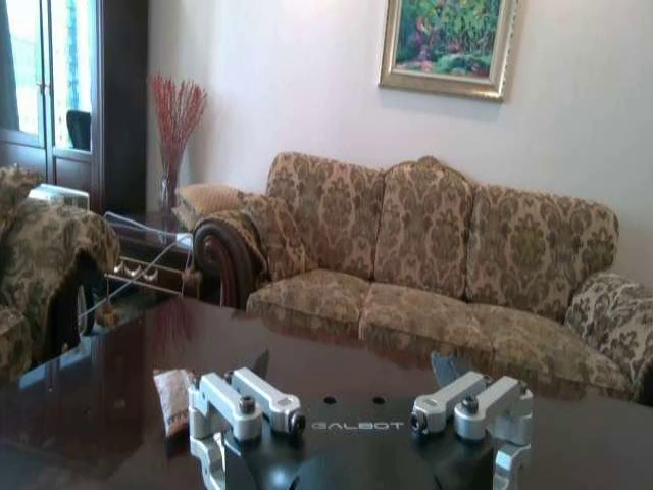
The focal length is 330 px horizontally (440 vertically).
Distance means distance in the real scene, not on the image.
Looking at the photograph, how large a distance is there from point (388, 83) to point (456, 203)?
791 millimetres

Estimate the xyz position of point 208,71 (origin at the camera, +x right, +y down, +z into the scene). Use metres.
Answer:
(-0.936, -1.012, 2.523)

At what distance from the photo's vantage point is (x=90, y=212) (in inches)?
49.97

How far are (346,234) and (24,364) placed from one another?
60.28 inches

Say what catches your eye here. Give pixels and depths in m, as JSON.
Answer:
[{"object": "wrapper", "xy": [171, 399], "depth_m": 0.601}]

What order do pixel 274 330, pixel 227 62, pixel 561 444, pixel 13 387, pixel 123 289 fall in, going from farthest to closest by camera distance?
pixel 227 62
pixel 123 289
pixel 274 330
pixel 561 444
pixel 13 387

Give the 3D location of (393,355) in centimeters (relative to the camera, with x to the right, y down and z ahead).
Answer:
(19.3, 24.9, 103.2)

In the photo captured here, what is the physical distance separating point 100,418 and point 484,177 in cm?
226.3

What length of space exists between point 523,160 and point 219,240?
1.939 metres

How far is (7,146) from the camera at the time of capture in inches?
95.10

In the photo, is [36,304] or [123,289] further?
[123,289]

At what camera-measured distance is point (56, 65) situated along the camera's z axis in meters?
2.304

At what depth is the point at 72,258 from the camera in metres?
1.162

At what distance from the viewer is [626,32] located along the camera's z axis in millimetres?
2006

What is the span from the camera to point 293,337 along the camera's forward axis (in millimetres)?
1044

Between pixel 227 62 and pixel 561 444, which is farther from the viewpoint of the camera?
pixel 227 62

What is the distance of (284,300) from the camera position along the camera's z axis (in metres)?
1.551

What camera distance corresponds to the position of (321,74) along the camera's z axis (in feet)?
7.776
